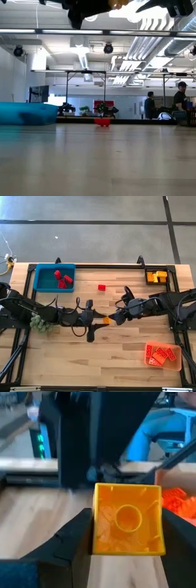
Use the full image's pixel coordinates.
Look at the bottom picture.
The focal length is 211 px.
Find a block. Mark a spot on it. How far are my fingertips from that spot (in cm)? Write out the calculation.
Where the fingertips would meet: at (126, 519), depth ≈ 11.0 cm
Block: at (127, 520), depth ≈ 9.7 cm
Ahead = object depth - fingertip depth = 9.7 - 11.0 = -1.3 cm
Right of the fingertips ≈ 0.0 cm
Down from the fingertips ≈ -0.2 cm
Distance = √(ahead² + right² + down²) = √((-1.3)² + 0.0² + (-0.2)²) = 1.3 cm
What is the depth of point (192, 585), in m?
0.069
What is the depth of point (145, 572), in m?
0.350
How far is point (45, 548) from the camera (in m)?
0.065
